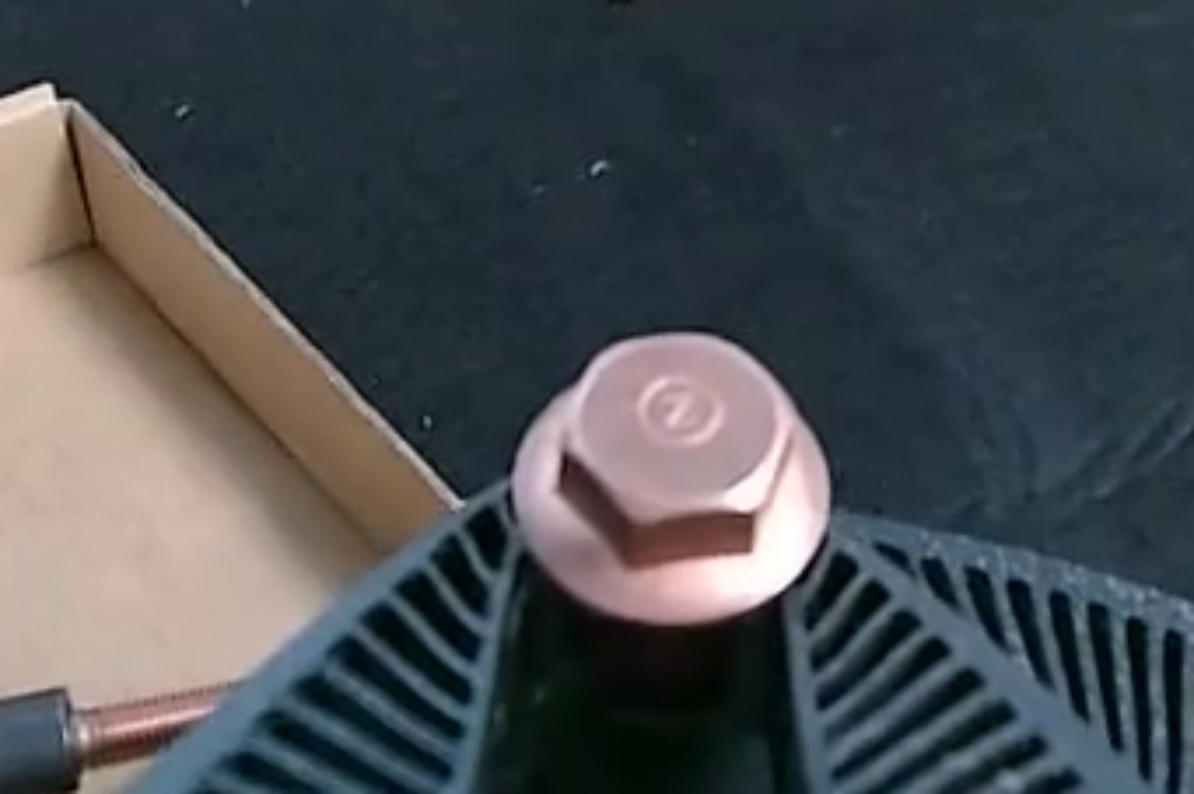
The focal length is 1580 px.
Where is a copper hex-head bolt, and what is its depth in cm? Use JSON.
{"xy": [670, 480], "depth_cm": 10.4}
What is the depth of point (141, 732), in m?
0.258
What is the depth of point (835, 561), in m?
0.112
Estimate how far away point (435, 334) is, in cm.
33.4
